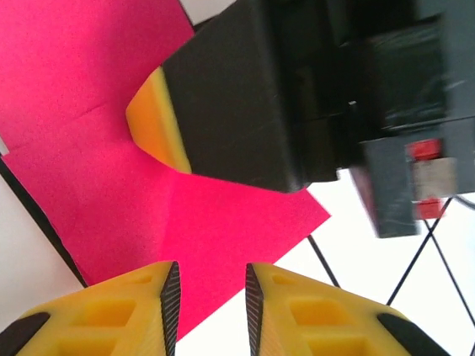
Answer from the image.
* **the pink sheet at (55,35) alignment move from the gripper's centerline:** left 60 mm, up 57 mm
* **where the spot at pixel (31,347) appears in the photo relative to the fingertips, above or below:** below
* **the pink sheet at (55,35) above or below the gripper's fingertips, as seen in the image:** above
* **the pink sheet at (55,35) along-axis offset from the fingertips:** 65 mm
